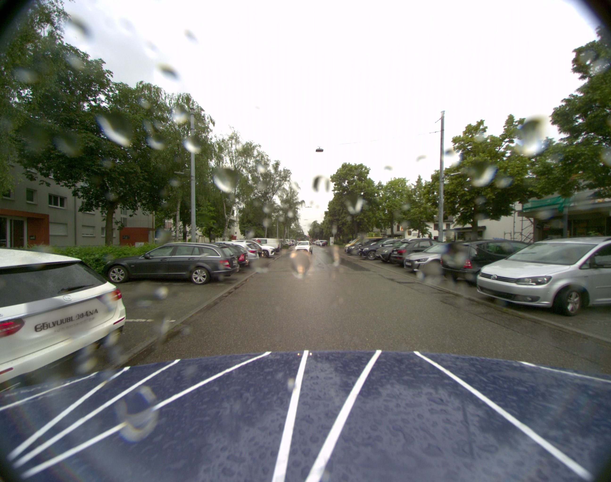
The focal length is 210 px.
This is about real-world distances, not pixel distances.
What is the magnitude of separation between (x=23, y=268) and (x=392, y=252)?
45.0ft

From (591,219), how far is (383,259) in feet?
51.7

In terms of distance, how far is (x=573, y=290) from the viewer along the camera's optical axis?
4.34 meters

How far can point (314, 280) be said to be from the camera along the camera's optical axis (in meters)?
8.99

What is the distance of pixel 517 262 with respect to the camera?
5886mm

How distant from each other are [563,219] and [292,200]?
32653 millimetres

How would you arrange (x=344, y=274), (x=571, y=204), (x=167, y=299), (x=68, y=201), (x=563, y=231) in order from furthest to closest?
(x=68, y=201)
(x=571, y=204)
(x=563, y=231)
(x=344, y=274)
(x=167, y=299)

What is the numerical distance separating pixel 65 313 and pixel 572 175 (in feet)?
62.2

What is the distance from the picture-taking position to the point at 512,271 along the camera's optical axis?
5.26 m

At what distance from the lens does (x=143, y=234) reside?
3096 cm

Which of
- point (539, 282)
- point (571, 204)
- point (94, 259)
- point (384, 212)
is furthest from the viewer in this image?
point (384, 212)

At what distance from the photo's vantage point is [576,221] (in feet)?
54.7

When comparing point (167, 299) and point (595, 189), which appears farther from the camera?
point (595, 189)

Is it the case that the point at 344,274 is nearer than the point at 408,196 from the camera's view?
Yes

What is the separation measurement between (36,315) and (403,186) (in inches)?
1509

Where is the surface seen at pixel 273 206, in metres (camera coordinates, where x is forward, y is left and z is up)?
(35.64, 5.53, 6.04)

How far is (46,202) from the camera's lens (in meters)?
19.3

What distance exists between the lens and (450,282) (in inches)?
329

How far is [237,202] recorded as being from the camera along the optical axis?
3403 centimetres

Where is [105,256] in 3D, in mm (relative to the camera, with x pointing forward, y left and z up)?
(8247, 7754, -495)

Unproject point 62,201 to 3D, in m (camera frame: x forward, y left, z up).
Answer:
(21.29, 24.25, 4.18)

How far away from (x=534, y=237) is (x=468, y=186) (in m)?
9.47

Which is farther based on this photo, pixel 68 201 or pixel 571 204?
pixel 68 201
